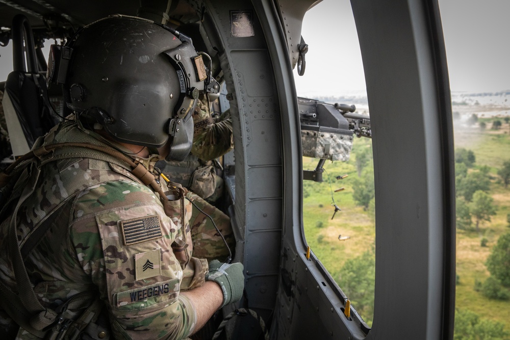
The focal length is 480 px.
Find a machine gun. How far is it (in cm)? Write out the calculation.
Position in the image: (329, 132)
Edges: (303, 179), (345, 104)
Size in pixels = √((345 - 303)² + (179 - 104)²) = 86 px
Real size ≈ 27.2 cm
Distance from the camera = focal length · real size / size in pixels = 480 · 27.2 / 86 = 151.8 cm
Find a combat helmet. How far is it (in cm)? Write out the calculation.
Position in the image: (132, 80)
Edges: (51, 45), (192, 111)
Size in pixels = √((192 - 51)² + (111 - 45)²) = 156 px
Real size ≈ 29.3 cm
Distance from the camera = focal length · real size / size in pixels = 480 · 29.3 / 156 = 90.2 cm
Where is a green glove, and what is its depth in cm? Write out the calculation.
Position in the image: (227, 280)
Edges: (215, 260), (239, 299)
Size in pixels = √((239 - 215)² + (299 - 260)²) = 46 px
Real size ≈ 10.0 cm
Distance from the camera = focal length · real size / size in pixels = 480 · 10.0 / 46 = 104.3 cm
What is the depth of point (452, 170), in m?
0.695
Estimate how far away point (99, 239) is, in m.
0.827
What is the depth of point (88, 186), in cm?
85.1
